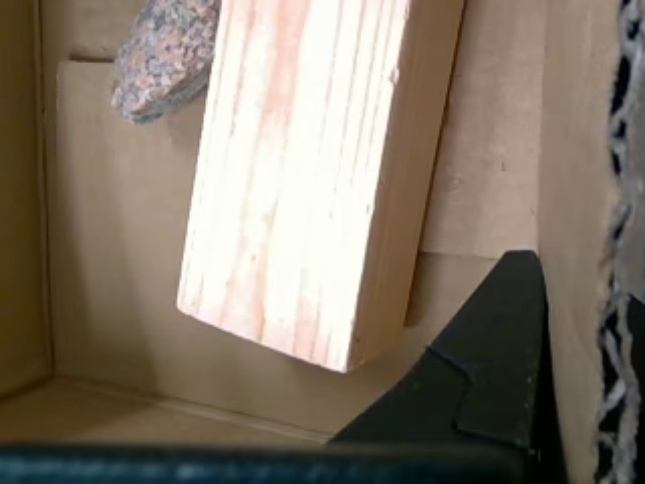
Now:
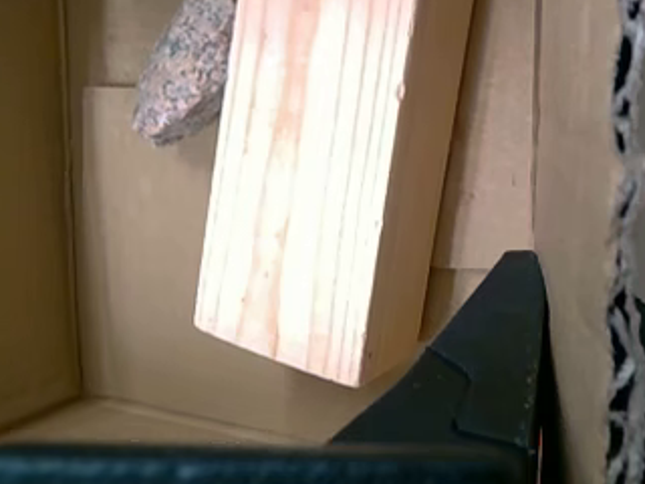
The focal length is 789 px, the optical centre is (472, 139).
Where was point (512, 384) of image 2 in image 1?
on the gripper
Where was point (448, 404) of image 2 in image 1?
on the gripper
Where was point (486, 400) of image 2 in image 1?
on the gripper
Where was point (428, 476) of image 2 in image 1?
on the gripper
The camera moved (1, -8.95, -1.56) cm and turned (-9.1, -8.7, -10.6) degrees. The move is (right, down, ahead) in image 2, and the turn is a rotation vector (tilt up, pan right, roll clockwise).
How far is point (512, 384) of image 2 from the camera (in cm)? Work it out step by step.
Match in image 1: it moves with the camera, so can't triangulate
Depth: about 6.7 cm
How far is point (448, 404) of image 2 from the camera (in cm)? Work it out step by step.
Match in image 1: it moves with the camera, so can't triangulate
Depth: about 6.3 cm
